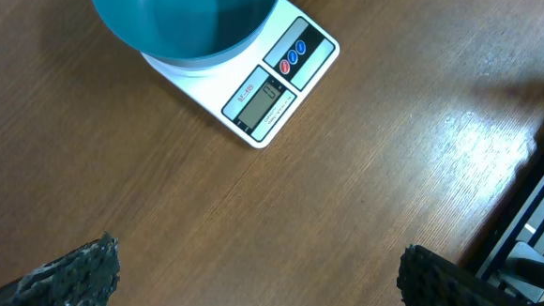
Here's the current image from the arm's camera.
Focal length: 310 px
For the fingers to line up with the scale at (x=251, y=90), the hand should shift 1.3 cm left.
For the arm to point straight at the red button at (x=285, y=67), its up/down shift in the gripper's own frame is 0.8 cm up.
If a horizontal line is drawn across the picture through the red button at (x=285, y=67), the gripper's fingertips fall below it.
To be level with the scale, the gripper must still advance 25.6 cm.
